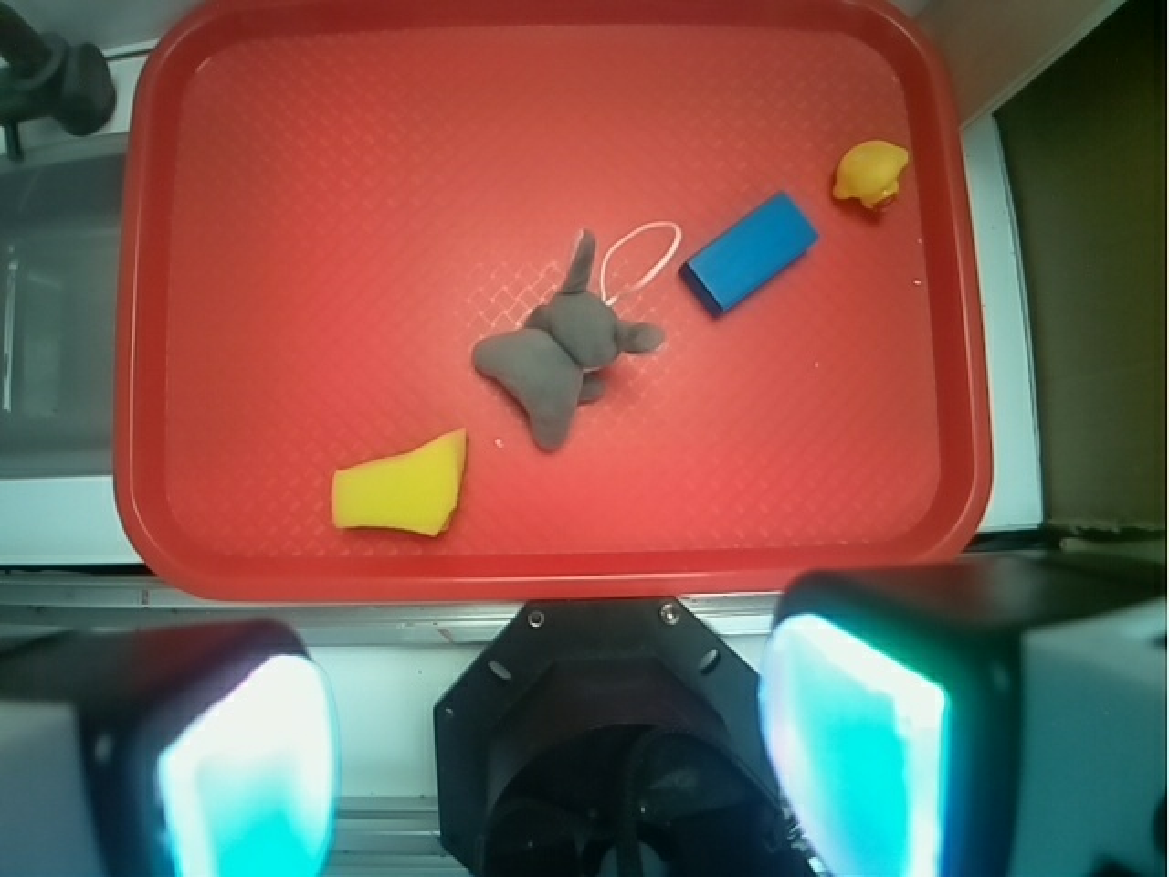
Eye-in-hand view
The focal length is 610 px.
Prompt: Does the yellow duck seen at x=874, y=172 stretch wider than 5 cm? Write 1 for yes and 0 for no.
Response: 0

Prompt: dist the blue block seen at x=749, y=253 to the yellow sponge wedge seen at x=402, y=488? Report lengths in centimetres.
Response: 18.9 cm

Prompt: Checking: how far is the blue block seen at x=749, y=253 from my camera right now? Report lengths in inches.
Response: 10.8 in

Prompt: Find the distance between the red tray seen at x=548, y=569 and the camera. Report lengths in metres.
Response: 0.270 m

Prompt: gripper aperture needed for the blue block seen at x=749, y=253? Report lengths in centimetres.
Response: 2.9 cm

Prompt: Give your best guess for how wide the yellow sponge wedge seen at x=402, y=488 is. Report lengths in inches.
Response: 1.4 in

